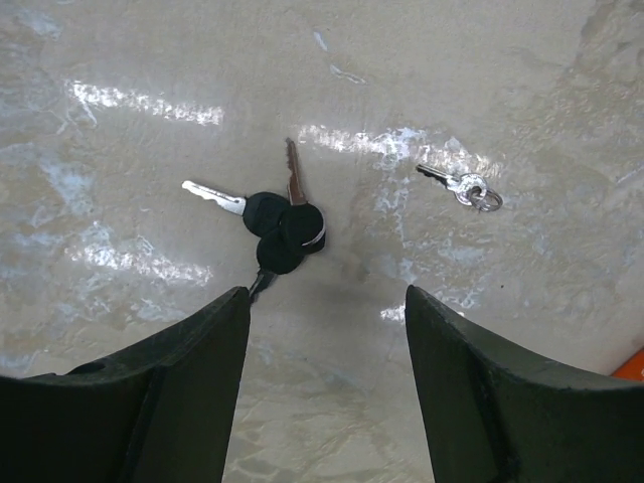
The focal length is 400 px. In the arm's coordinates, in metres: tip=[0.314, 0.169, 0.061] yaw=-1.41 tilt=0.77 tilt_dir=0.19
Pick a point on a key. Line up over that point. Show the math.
Key: at (260, 210)
Going straight down, the gripper lands at: (329, 273)
Error right in the image ≈ -0.033 m
Error up in the image ≈ 0.032 m
Image right, in the arm's axes = (cos(yaw), sin(yaw)) = (cos(-1.41), sin(-1.41)) = (0.160, -0.987)
Image up, in the arm's axes = (-sin(yaw), cos(yaw)) = (0.987, 0.160)
Move = error right × image right + error up × image up = -0.033 × (0.160, -0.987) + 0.032 × (0.987, 0.160) = (0.026, 0.038) m
New position = tip + move = (0.314, 0.169) + (0.026, 0.038) = (0.340, 0.207) m
Distance to move = √(0.026² + 0.038²) = 0.046 m
Lined up to begin with (within 0.02 m)? 0.046 ≥ 0.02, so no
